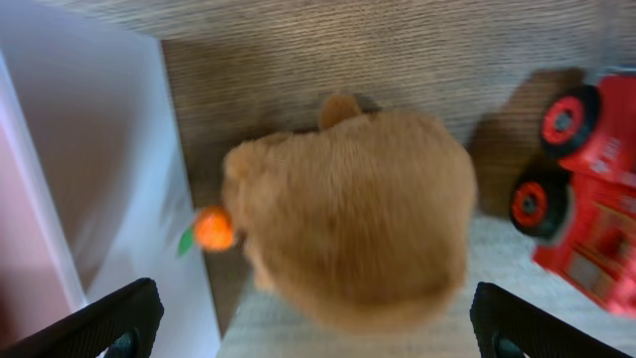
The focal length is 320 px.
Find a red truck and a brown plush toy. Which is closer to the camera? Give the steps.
Red truck: at (572, 204), depth ≈ 14.3 cm
Brown plush toy: at (350, 195), depth ≈ 10.6 cm
Comparison: 10.6 < 14.3
Answer: brown plush toy
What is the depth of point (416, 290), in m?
0.10
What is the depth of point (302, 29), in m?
0.16
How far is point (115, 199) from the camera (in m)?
0.12
